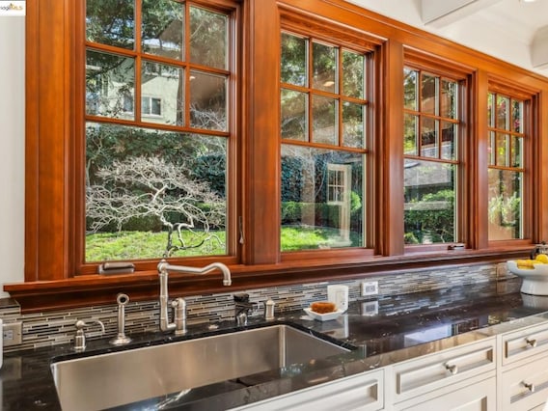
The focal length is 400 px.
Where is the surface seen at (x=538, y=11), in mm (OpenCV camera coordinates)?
(1862, -1366, 2725)

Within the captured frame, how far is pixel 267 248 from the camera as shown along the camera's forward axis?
182 centimetres

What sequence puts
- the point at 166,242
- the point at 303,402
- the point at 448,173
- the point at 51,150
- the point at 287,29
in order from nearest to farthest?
1. the point at 303,402
2. the point at 51,150
3. the point at 166,242
4. the point at 287,29
5. the point at 448,173

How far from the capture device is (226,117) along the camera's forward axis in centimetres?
185

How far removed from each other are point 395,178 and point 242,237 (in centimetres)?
100

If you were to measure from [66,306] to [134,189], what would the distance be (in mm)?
499

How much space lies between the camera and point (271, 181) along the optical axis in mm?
1845

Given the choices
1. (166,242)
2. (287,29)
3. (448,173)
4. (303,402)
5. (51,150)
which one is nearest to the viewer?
(303,402)

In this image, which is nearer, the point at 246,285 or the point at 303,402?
the point at 303,402

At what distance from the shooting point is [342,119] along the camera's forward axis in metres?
2.21

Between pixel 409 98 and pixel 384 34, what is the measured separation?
0.46 metres

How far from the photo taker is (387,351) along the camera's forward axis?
1339 mm

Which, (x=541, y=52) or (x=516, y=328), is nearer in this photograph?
(x=516, y=328)

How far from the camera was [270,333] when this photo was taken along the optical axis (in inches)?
65.7

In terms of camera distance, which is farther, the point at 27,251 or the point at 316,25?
the point at 316,25

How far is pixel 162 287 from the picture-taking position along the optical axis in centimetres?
151

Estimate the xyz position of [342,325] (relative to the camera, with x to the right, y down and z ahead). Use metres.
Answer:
(0.29, 0.51, 1.67)

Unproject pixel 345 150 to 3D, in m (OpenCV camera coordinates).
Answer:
(0.40, -0.30, 2.20)

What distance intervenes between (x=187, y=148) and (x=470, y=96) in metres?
2.05

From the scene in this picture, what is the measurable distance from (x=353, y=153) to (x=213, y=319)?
3.91 feet

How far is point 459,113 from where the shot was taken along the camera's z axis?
2.75m

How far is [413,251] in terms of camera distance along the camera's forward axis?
2390 millimetres

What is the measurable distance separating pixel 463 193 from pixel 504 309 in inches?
40.1
